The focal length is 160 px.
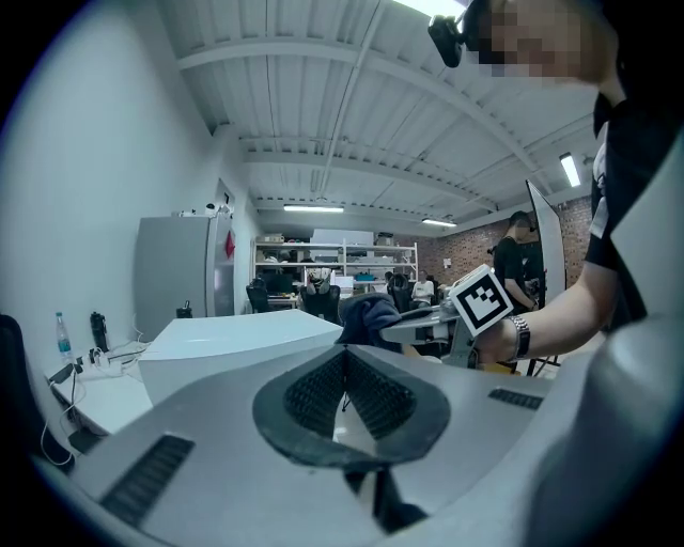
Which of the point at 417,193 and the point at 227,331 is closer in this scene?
the point at 227,331

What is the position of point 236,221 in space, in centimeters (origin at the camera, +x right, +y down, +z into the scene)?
(-139.4, -61.1, 187.1)

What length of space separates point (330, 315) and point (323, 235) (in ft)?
8.33

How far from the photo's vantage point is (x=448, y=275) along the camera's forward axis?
14.952ft

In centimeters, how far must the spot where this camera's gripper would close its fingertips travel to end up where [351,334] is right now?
15.7

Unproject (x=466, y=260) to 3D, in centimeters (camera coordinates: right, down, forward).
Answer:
(356.9, -22.7, 401.6)

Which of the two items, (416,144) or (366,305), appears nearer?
(366,305)

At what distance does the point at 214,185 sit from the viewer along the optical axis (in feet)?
4.06

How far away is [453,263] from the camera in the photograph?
4.38 meters

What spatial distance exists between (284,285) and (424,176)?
3.33m

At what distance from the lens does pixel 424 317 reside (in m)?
0.23

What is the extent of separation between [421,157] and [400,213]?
2.09 metres

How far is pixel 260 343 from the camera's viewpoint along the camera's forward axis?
0.30m

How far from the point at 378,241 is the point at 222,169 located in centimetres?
337.1

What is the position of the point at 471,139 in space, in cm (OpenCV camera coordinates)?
(170.8, -170.7, 145.1)

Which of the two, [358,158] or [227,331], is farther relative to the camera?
[358,158]

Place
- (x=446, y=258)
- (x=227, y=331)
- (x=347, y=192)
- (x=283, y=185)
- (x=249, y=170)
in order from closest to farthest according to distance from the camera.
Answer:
(x=227, y=331) → (x=249, y=170) → (x=283, y=185) → (x=347, y=192) → (x=446, y=258)

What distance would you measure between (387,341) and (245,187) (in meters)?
2.70

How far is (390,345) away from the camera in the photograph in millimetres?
242

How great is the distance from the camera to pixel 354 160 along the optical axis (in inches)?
86.08

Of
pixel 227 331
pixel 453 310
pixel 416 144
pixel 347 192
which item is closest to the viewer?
pixel 453 310

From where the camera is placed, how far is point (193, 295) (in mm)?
698

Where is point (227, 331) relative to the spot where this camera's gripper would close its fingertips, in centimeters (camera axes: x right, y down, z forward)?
(-29.7, 10.7, 23.0)

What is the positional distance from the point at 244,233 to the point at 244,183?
99.4cm

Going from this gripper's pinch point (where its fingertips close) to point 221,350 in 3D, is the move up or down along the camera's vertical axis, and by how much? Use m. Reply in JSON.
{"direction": "down", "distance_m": 0.101}

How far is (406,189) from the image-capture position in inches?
118.63

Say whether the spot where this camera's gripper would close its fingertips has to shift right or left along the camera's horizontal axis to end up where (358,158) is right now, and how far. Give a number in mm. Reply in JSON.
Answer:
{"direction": "right", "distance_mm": 231}
